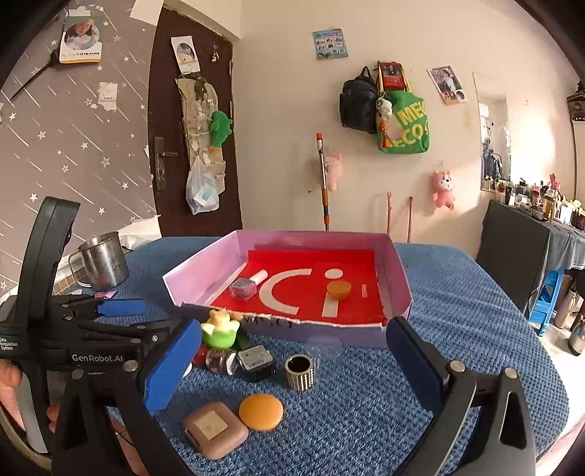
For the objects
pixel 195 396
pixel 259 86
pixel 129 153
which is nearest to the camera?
pixel 195 396

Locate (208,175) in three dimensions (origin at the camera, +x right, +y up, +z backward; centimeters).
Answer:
(-44.6, 41.4, -106.7)

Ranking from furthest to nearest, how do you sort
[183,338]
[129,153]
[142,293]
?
[129,153]
[142,293]
[183,338]

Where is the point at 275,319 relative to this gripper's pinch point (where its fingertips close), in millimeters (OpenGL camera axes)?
(-21, -35, -111)

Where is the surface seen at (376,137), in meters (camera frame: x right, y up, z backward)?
(0.519, 0.728, -1.192)

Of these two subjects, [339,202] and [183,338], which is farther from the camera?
[339,202]

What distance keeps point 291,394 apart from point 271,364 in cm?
3.8

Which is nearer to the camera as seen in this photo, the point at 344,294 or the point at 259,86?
the point at 344,294

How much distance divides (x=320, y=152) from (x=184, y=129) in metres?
0.802

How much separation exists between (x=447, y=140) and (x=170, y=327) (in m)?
1.618

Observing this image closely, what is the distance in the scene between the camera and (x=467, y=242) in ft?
4.084

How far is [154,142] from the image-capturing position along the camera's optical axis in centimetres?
79.5

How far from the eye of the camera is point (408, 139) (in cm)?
103.3

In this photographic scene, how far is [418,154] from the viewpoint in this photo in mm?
1155

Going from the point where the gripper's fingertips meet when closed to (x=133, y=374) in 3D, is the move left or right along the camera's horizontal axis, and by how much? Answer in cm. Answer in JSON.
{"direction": "left", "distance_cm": 5.9}

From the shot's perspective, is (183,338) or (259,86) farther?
(259,86)

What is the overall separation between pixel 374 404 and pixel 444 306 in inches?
8.02

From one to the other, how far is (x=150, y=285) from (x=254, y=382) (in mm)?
332

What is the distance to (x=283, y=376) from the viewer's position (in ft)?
0.688

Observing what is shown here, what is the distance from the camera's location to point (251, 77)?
4.048 ft

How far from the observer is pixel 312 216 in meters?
1.532

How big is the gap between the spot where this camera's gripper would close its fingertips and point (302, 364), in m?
0.098

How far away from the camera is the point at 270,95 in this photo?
1.262 m

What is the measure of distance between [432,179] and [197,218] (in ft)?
4.818

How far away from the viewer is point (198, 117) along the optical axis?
1.014 m

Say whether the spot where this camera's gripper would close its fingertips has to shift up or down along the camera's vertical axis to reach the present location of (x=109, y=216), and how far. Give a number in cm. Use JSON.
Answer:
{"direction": "up", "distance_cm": 17.4}

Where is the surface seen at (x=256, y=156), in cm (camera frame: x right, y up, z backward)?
(-25.8, 69.4, -147.1)
